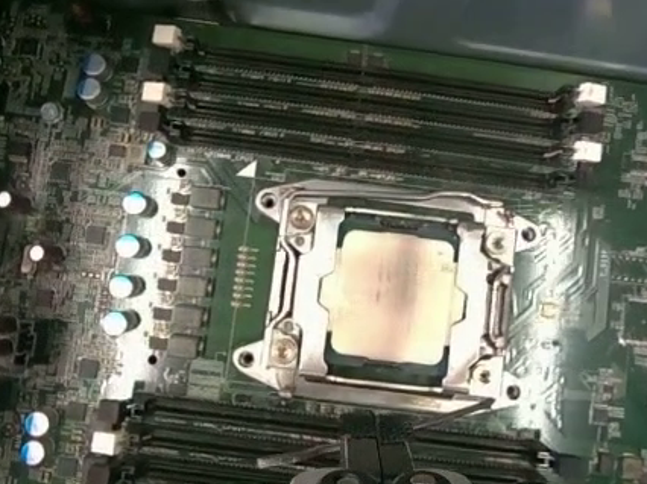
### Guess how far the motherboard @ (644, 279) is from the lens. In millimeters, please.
220

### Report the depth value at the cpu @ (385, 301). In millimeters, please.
210

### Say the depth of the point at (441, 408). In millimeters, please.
215

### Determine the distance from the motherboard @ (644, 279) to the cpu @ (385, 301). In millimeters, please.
99

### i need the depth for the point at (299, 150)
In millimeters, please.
219

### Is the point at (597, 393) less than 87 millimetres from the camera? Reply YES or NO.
NO

